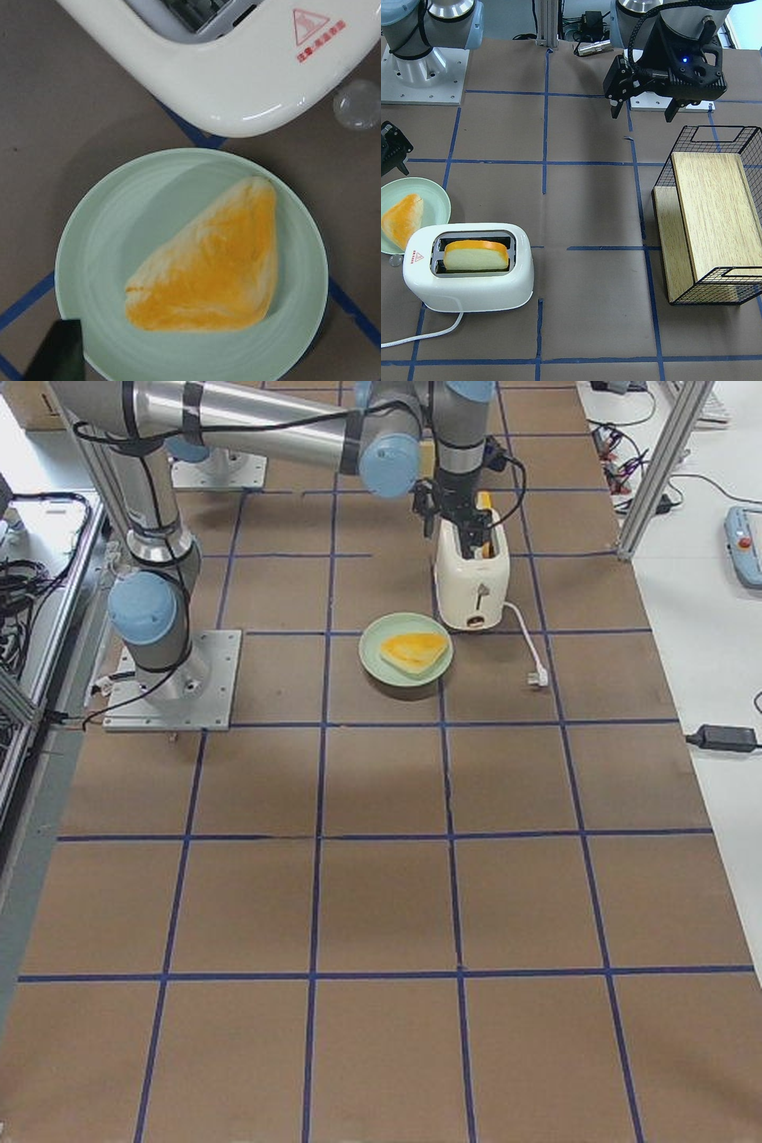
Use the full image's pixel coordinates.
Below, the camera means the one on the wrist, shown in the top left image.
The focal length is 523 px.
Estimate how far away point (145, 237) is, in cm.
39.5
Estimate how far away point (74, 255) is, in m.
0.389
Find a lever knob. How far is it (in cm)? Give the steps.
Position in the image: (361, 105)
Endpoints: (341, 124), (379, 86)
Apparent size = √((379 − 341)² + (124 − 86)²) = 54 px
Actual size ≈ 3.8 cm
Distance = focal length × actual size / apparent size = 523 × 3.8 / 54 = 36.8 cm
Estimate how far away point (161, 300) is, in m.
0.364
